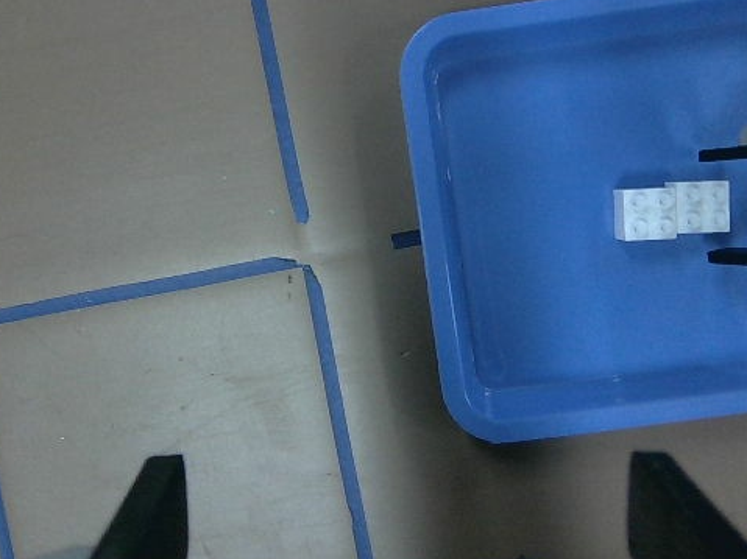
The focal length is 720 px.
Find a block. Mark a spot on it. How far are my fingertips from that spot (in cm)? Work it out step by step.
Where the fingertips would meet: pixel (411, 461), depth ≈ 16.0 cm
Block: pixel (643, 210), depth ≈ 44.8 cm
Forward = object depth - fingertip depth = 44.8 - 16.0 = 28.8 cm
Right of the fingertips ≈ 16.6 cm
Down from the fingertips ≈ -5.2 cm
Distance = √(forward² + right² + down²) = √(28.8² + 16.6² + (-5.2)²) = 33.6 cm
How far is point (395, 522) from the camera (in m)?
0.481
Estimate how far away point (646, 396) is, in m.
0.454
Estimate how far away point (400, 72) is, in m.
0.439
